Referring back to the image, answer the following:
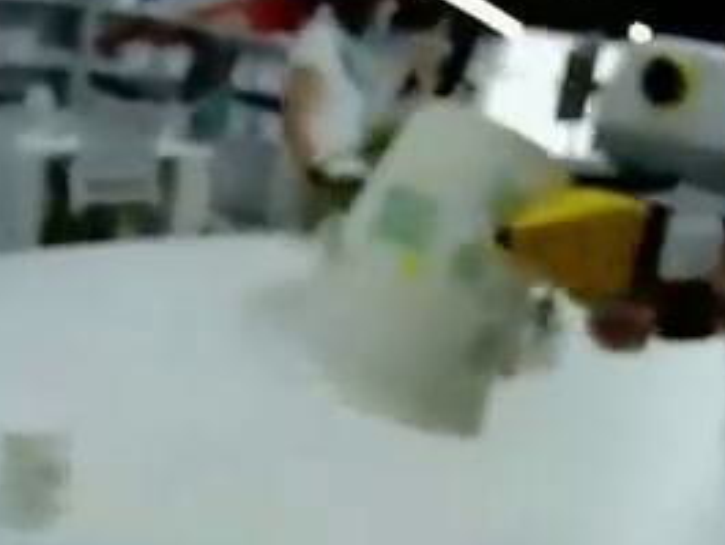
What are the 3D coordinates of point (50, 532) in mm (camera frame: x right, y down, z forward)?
(-239, 187, 362)

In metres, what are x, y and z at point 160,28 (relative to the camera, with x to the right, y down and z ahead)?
(-1.931, -2.375, 5.025)

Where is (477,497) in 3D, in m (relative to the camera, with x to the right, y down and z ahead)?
(0.112, 0.217, 0.532)

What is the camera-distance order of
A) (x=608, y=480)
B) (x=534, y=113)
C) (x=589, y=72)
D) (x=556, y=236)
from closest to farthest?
(x=556, y=236) → (x=608, y=480) → (x=589, y=72) → (x=534, y=113)

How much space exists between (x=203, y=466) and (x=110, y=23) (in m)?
5.327

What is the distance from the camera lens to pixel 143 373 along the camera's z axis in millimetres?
636

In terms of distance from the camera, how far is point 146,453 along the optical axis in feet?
1.619

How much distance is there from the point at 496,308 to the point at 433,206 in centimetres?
3.3

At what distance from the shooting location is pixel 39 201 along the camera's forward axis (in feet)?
8.464

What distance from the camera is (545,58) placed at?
5.833 metres

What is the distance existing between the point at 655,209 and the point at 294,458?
0.450m

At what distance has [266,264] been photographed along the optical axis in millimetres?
1187

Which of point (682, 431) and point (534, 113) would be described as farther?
point (534, 113)

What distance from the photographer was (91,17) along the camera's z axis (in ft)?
14.797

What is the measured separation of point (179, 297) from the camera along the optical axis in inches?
35.69

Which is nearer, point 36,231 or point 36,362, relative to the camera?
point 36,362

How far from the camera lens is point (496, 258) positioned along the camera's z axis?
15.0 cm

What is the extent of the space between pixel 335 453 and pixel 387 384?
0.430 m

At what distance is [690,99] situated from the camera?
0.214m

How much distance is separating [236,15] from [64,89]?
77.94 inches

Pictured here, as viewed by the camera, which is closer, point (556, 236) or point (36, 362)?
point (556, 236)

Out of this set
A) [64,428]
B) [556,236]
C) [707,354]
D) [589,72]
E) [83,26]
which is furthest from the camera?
[83,26]

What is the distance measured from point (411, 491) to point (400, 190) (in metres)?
0.428
